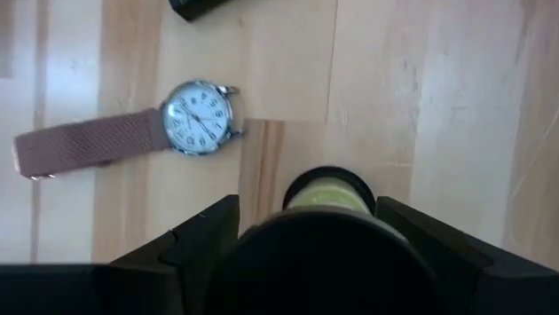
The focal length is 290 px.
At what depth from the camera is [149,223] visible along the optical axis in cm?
16.6

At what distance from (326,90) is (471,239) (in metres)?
0.10

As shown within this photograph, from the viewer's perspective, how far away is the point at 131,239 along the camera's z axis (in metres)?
0.17

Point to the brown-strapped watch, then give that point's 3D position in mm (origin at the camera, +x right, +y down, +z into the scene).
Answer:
[129, 130], at (-80, -14, 154)

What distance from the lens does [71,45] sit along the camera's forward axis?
170mm

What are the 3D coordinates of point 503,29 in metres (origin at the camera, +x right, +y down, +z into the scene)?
(0.102, -0.058, 0.130)

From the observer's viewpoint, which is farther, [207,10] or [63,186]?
[63,186]

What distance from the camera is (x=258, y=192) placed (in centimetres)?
15.4

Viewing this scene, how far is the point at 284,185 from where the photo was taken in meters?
0.15

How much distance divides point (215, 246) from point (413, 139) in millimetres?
108

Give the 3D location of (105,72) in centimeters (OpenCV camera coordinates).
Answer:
(-10.1, -4.9, 16.7)

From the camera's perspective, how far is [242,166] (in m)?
0.15

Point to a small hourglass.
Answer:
(326, 194)

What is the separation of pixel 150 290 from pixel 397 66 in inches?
5.41

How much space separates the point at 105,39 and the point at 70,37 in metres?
0.02

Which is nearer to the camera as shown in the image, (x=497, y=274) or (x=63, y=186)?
(x=497, y=274)

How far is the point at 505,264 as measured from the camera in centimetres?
5.8

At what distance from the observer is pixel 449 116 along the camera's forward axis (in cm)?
13.6
